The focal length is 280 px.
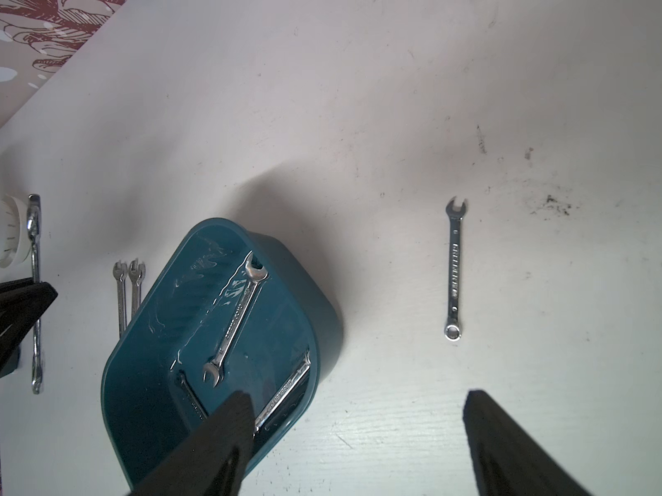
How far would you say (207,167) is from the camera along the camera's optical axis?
0.335m

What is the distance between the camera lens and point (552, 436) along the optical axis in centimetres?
17.4

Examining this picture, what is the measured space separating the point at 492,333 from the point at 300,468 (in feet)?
0.691

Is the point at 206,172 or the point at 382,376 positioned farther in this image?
the point at 206,172

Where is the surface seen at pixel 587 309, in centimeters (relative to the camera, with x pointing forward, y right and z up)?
(16.6, 16.7, -3.7)

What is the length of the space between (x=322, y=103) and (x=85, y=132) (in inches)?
16.32

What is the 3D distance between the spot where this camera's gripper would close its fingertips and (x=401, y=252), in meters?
0.146

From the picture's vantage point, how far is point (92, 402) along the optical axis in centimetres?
42.8

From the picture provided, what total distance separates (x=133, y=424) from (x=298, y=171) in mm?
290

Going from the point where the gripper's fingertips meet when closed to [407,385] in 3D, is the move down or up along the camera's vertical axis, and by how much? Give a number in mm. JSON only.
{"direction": "down", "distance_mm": 53}

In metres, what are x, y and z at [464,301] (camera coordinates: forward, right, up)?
(0.202, 0.101, -0.038)

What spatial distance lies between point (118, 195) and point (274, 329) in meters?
0.308

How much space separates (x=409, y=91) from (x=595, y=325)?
20.8 cm

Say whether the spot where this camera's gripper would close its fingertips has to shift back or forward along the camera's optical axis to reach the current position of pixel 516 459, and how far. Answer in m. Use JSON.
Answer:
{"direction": "back", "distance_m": 0.032}

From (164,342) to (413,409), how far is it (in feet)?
0.865

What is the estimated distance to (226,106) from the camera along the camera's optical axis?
1.061 ft

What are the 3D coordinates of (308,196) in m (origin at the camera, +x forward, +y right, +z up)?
(0.269, -0.020, 0.046)

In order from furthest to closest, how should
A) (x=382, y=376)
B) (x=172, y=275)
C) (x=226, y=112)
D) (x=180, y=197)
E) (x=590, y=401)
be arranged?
1. (x=180, y=197)
2. (x=226, y=112)
3. (x=172, y=275)
4. (x=382, y=376)
5. (x=590, y=401)

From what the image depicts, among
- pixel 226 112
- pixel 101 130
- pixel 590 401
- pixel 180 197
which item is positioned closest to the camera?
pixel 590 401

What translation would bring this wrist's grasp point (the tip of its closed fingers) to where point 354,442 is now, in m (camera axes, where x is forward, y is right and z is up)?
(0.146, 0.012, -0.107)

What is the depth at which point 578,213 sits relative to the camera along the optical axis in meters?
0.170

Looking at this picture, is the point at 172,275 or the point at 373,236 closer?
the point at 373,236

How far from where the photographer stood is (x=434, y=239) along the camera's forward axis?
213mm

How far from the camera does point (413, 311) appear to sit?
219mm

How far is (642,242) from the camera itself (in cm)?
15.4

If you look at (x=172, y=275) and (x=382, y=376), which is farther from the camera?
(x=172, y=275)

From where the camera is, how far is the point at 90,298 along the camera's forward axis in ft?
1.439
